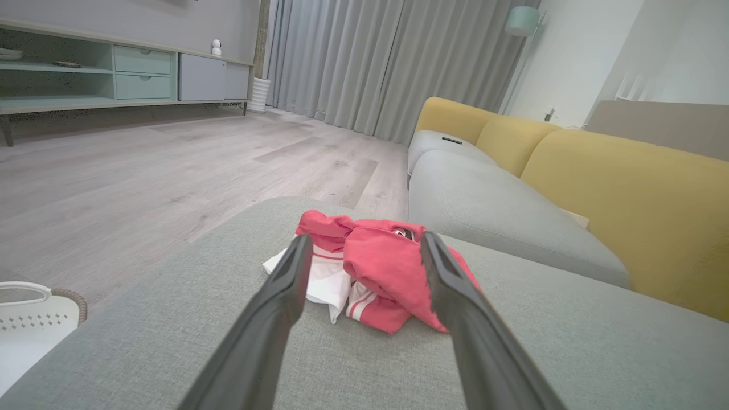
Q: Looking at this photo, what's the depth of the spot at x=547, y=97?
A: Depth: 7.5 ft.
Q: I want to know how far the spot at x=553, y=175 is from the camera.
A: The depth is 4.3 ft.
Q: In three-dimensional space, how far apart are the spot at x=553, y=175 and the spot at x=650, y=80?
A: About 3.3 ft.
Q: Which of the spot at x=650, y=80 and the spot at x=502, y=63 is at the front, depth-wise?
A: Should be the spot at x=650, y=80.
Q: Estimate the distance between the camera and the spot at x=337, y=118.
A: 12.4 ft from the camera.
